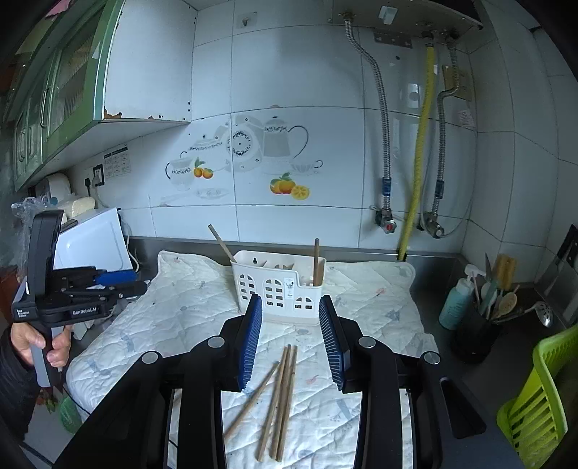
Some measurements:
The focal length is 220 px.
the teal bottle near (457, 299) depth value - 15.2 inches.
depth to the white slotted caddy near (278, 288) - 17.5 inches.
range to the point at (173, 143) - 21.1 inches.
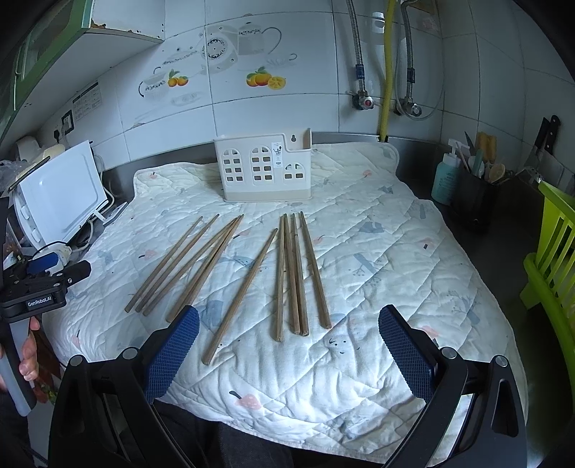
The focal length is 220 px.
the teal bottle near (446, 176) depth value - 15.7 inches.
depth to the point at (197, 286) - 10.8 inches.
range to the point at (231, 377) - 7.1 inches.
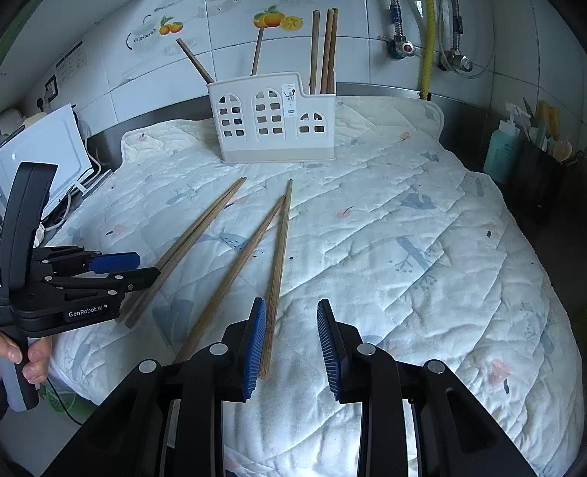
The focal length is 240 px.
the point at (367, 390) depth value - 2.4 inches.
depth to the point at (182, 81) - 16.4 inches.
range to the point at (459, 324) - 5.3 inches.
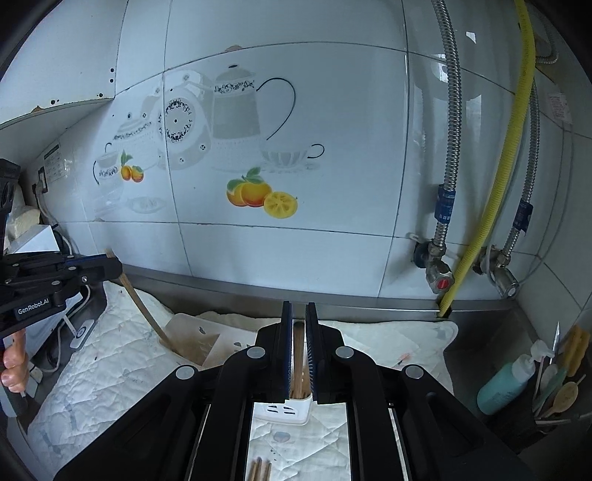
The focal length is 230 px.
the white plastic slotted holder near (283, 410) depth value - 9.2 inches.
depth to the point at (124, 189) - 12.7 inches.
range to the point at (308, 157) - 10.2 inches.
